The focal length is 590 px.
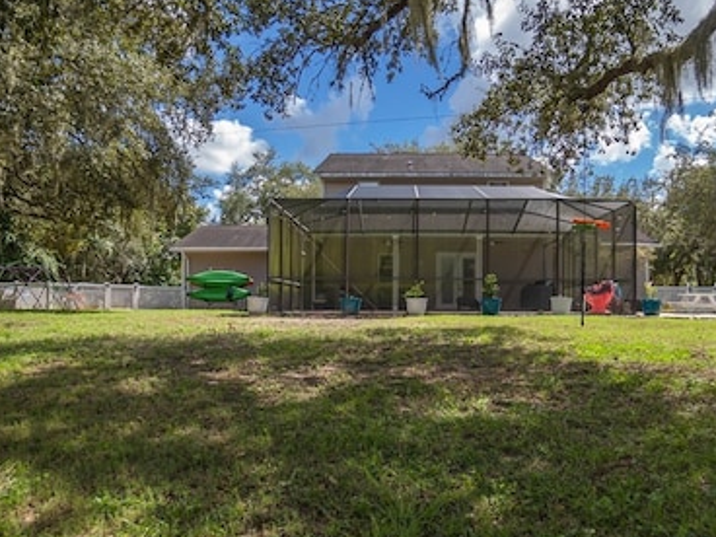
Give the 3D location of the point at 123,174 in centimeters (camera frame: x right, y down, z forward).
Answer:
(-569, -229, 1519)

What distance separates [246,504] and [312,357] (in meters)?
3.46

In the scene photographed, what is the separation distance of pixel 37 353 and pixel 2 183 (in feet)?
38.7

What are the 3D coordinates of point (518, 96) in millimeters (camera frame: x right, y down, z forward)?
(2381, -2516, 8600)

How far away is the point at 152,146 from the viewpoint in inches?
605

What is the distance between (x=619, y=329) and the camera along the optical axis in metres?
8.72

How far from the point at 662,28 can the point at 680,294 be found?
18326mm

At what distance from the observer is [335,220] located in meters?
17.5

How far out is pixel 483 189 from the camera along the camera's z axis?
1778 centimetres

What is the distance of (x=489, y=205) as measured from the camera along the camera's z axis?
15.5 meters

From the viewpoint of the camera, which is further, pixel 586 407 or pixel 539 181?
pixel 539 181

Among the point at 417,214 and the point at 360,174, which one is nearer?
the point at 417,214

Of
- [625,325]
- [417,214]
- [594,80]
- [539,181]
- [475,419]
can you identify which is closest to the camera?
[475,419]

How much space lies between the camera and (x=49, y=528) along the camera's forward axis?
7.88 feet

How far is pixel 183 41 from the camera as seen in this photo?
7.44m

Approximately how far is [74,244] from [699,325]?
18.3 metres

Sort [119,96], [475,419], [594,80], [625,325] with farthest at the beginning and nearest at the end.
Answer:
1. [119,96]
2. [625,325]
3. [594,80]
4. [475,419]

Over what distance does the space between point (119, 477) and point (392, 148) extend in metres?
36.3

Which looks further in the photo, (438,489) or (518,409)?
(518,409)

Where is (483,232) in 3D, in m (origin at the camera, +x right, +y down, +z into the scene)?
(3.90, -1.09, 17.87)

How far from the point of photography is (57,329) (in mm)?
8924

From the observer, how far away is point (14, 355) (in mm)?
6100

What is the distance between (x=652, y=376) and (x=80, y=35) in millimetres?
7406
